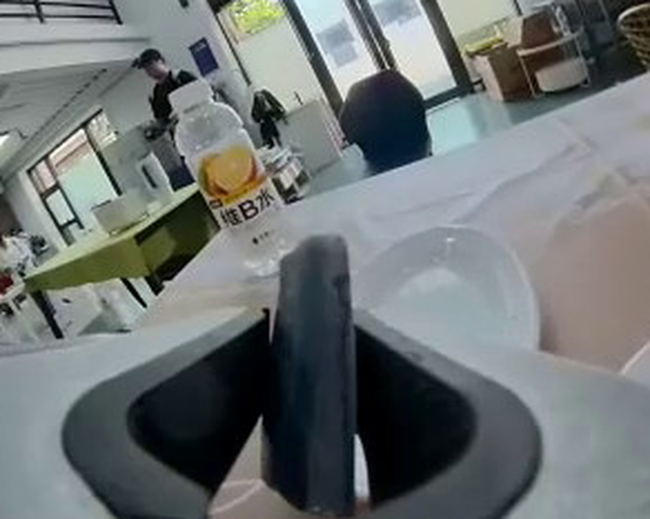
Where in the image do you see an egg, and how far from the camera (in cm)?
Not found.

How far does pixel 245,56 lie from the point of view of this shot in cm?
355 cm.

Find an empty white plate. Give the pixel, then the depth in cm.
461,281, 20 cm

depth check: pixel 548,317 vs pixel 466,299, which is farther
Pixel 466,299.

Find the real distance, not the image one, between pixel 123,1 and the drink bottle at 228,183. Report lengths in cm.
501 cm.

